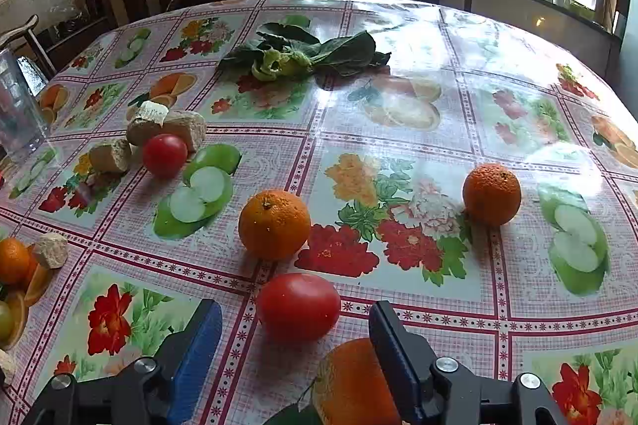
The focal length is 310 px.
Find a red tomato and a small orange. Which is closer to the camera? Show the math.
Red tomato: at (298, 306), depth ≈ 11.3 cm
Small orange: at (490, 190), depth ≈ 13.8 cm
Depths: 11.3 < 13.8
Closer: red tomato
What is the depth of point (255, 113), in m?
0.24
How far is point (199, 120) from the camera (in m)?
0.21
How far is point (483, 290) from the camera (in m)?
0.13
